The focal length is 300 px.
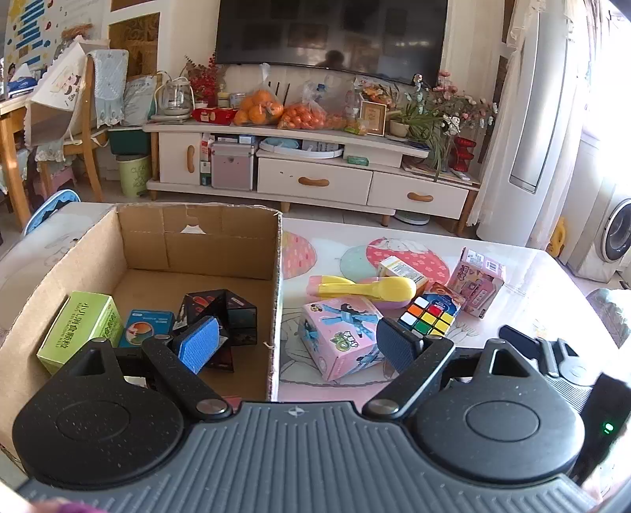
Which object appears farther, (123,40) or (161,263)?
(123,40)

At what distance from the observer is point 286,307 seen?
0.352 metres

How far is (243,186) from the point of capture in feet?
4.454

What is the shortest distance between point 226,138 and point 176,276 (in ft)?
3.607

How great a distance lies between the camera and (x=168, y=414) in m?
0.054

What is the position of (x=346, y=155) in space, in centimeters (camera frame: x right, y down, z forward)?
(22.2, -45.7, 133.0)

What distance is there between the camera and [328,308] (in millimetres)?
292

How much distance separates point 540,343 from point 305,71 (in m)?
1.509

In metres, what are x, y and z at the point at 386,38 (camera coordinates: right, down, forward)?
(0.436, -1.073, 1.155)

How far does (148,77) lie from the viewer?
49.46 inches

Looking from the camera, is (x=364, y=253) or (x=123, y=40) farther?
(x=123, y=40)

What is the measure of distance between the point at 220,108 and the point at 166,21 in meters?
0.723

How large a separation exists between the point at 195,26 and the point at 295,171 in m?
1.005

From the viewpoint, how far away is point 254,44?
3.938 ft

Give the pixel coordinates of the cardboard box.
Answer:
(276, 300)

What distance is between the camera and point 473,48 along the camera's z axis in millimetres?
1143

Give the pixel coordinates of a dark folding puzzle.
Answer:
[221,312]

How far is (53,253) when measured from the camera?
367 mm

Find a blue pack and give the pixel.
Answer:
[148, 326]

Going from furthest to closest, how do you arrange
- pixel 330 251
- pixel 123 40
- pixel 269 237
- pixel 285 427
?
pixel 123 40 > pixel 330 251 > pixel 269 237 > pixel 285 427

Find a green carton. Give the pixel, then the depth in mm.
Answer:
(81, 326), 192 mm
